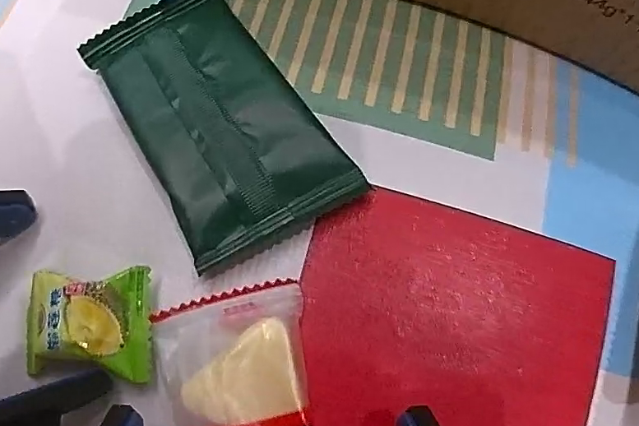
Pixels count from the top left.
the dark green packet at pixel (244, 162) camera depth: 14.1 cm
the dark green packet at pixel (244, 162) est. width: 4.7 cm
